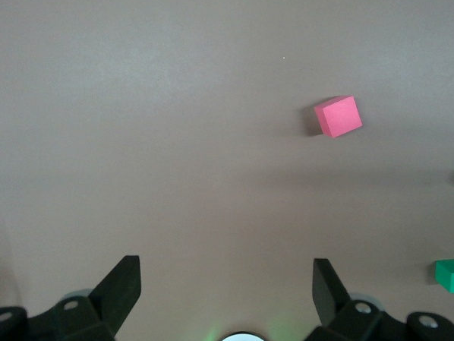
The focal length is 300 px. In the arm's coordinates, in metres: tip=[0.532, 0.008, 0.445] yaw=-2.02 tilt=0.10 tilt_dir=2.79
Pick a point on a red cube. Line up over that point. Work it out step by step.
Red cube: pixel (339, 115)
Going straight down, the gripper lands at: (238, 152)
Offset right in the picture ≈ 0.188 m
Offset up in the picture ≈ 0.073 m
Picture right, in the arm's axes = (cos(yaw), sin(yaw)) = (cos(-2.02), sin(-2.02)) = (-0.434, -0.901)
Picture up, in the arm's axes = (-sin(yaw), cos(yaw)) = (0.901, -0.434)
Move = offset right × picture right + offset up × picture up = 0.188 × (-0.434, -0.901) + 0.073 × (0.901, -0.434) = (-0.016, -0.201) m
Goal = tip + move = (0.532, 0.008) + (-0.016, -0.201) = (0.516, -0.193) m
Length of the move = √((-0.016)² + (-0.201)²) = 0.202 m
Lined up already (within 0.02 m)? 0.202 ≥ 0.02, so no
